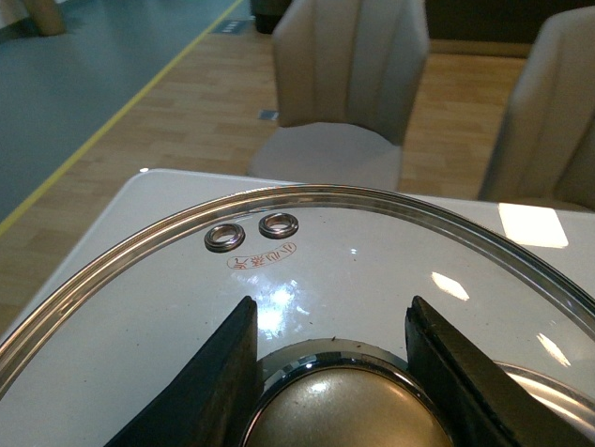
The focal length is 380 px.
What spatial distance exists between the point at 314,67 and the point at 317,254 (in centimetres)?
122.1

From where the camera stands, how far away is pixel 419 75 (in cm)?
109.3

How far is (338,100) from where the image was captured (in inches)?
52.37

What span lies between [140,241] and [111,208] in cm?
50.3

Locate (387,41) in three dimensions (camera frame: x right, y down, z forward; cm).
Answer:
(27.2, -55.1, 114.1)

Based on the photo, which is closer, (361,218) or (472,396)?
(472,396)

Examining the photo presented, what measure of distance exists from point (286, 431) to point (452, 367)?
0.035m

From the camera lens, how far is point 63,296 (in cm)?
14.2

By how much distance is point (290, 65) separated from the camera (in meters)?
1.212

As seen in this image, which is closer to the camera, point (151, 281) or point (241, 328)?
point (241, 328)

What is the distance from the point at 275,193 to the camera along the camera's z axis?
176mm

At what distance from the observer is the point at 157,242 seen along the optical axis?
16.3 centimetres

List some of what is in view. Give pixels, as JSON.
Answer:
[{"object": "lid", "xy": [278, 268]}]

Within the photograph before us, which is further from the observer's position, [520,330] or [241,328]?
[520,330]

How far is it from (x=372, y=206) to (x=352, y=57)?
1196mm

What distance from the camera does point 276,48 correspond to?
1.179 metres

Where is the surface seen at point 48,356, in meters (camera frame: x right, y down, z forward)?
(-0.091, 0.048, 0.134)

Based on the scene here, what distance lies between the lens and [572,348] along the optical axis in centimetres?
13.6
